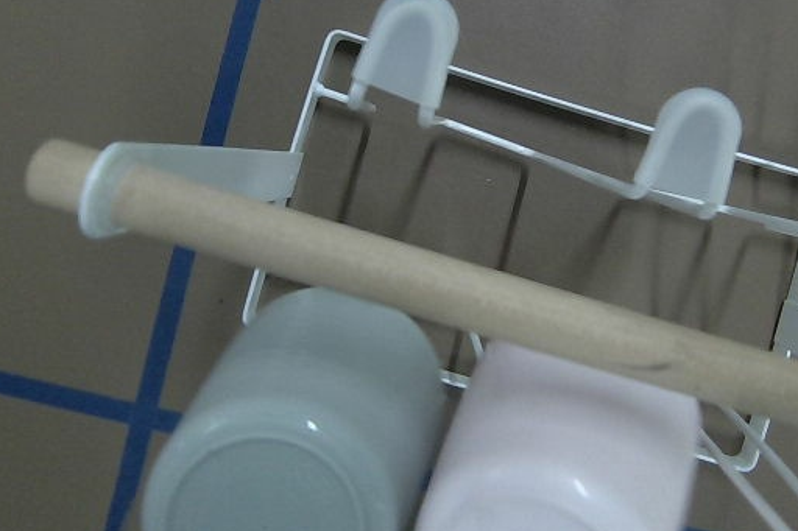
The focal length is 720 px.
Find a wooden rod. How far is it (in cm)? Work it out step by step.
Pixel: (314, 251)
Opposite edges: (545, 351), (563, 292)
Size in the image = √((563 - 545)² + (351 - 292)²) = 62 px
Actual size ≈ 1.3 cm
Depth = focal length · actual size / size in the image = 720 · 1.3 / 62 = 15.1 cm
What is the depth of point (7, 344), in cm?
31.1
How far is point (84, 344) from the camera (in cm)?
31.2
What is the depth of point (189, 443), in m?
0.159
